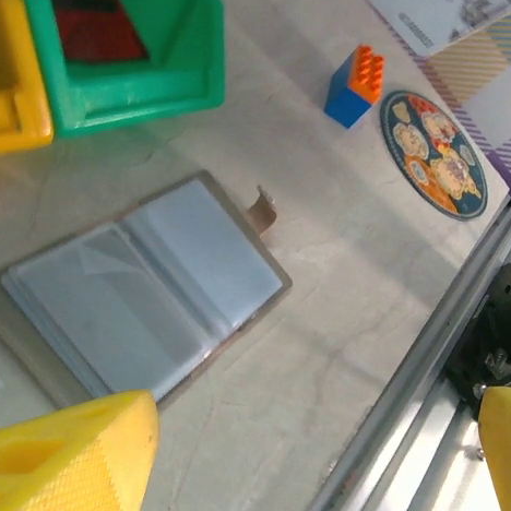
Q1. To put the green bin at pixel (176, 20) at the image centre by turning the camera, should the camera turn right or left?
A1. left

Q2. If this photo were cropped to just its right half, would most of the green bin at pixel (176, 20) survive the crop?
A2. no

